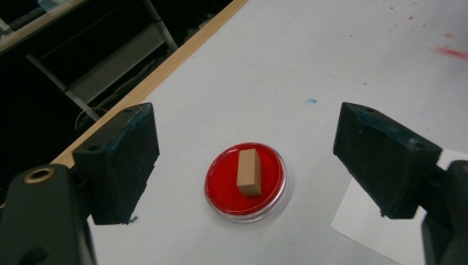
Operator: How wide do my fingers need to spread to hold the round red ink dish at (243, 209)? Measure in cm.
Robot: About 7.6 cm
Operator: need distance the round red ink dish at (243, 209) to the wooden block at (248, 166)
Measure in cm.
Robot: About 3.7 cm
